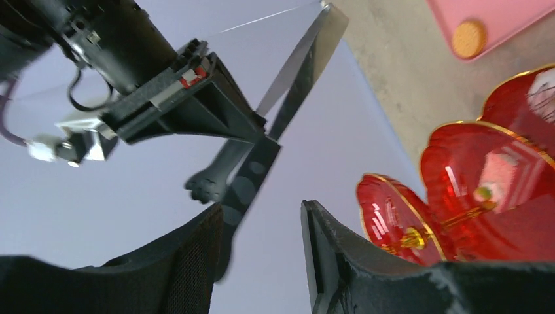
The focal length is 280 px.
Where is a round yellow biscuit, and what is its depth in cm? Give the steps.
Pixel: (468, 39)
Edges: (469, 19), (469, 57)
Size in the image = 57 − 19 = 38 px
Actual size ≈ 4.9 cm
Distance = focal length × actual size ÷ size in the image = 280 × 4.9 ÷ 38 = 36.1 cm
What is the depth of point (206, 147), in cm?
74.2
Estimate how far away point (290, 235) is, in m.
0.68
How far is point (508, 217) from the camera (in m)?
0.29
